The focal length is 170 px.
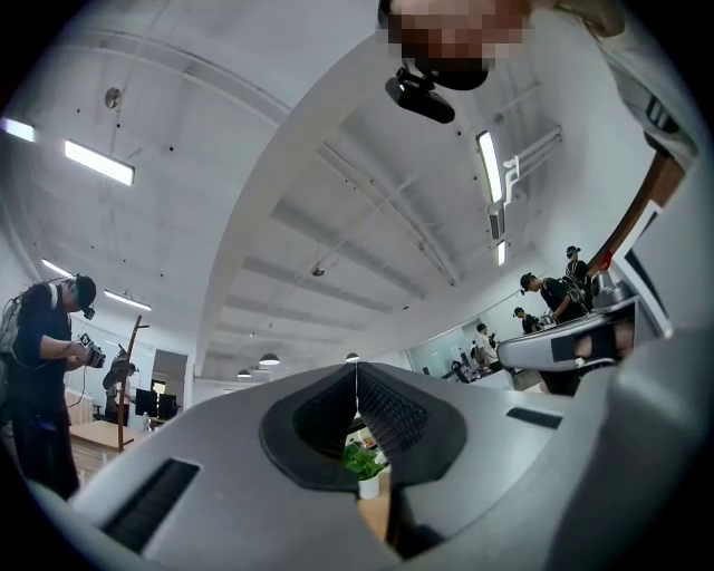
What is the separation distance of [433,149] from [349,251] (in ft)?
7.314

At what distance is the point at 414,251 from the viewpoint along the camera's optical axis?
3760mm

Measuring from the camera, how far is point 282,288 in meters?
3.815

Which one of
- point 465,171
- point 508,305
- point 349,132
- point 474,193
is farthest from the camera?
point 508,305

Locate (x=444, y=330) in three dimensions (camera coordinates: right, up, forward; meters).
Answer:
(2.863, -1.540, 5.007)

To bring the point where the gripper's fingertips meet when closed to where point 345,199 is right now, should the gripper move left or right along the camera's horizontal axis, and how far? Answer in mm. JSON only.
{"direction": "left", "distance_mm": 174}

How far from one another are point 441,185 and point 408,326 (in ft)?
15.439

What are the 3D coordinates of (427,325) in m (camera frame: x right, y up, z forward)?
(2.456, -1.438, 5.449)

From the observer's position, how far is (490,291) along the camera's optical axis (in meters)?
4.438

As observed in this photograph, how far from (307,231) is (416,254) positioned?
8.423 feet

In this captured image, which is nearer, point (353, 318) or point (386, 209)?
point (386, 209)

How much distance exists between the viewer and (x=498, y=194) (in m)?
1.878

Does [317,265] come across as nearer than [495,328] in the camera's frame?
Yes

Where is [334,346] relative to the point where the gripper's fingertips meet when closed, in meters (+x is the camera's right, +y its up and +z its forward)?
(-0.985, -2.754, 7.098)

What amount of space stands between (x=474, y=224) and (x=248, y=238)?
406.1cm

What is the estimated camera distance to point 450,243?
3.524m

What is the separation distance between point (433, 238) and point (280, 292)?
145.11 inches

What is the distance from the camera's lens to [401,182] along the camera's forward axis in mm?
2188

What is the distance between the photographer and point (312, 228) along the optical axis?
2.733 m

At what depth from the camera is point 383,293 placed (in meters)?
5.107

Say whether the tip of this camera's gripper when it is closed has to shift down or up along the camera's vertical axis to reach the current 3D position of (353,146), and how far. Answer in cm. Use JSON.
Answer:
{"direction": "up", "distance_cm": 167.1}

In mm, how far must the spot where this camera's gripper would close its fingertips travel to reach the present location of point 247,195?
1041

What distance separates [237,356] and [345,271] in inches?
236.20

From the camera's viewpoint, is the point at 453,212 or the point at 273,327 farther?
the point at 273,327

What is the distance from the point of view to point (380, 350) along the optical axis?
19.872 feet

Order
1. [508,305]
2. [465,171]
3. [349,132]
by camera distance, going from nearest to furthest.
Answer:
[349,132] < [465,171] < [508,305]

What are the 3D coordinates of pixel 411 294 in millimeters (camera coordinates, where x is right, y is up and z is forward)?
(1730, -370, 5167)
